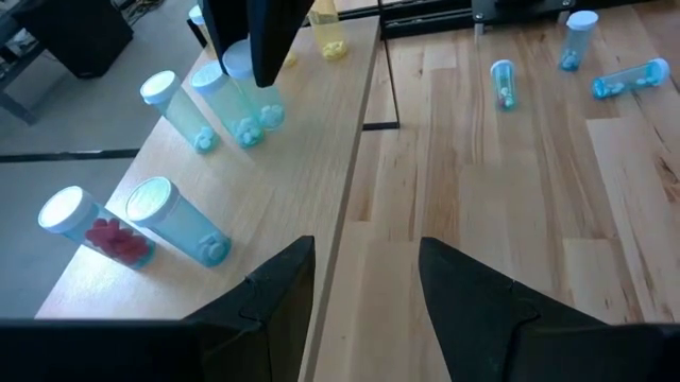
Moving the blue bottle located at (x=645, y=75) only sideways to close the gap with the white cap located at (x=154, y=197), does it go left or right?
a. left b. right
a. left

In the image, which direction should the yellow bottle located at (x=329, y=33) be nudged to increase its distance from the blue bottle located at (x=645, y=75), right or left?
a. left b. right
a. left

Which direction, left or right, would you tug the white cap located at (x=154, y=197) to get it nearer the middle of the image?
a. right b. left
a. right

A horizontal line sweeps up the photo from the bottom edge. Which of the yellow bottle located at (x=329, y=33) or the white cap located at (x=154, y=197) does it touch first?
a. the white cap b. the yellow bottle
a. the white cap

